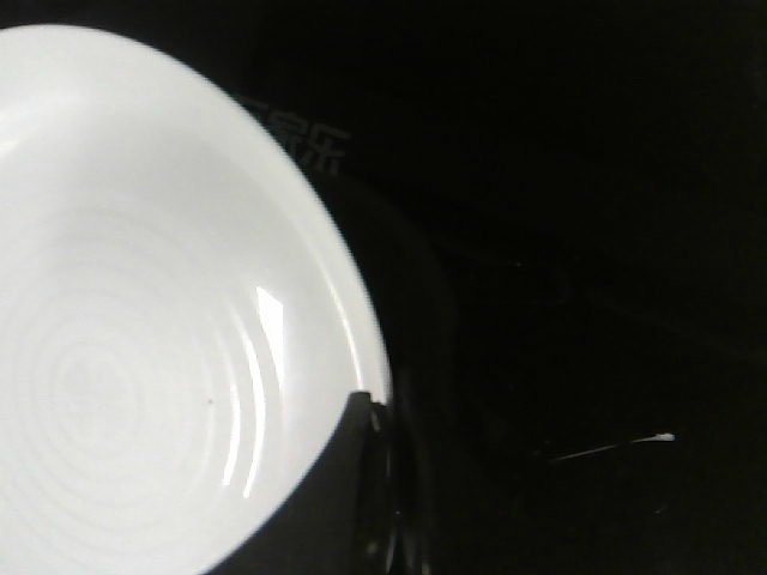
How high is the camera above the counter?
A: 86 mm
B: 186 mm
B: 186 mm
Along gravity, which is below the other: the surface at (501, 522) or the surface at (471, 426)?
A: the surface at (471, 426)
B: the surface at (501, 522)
A: the surface at (471, 426)
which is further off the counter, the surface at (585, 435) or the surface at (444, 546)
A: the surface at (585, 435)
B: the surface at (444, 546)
B: the surface at (444, 546)
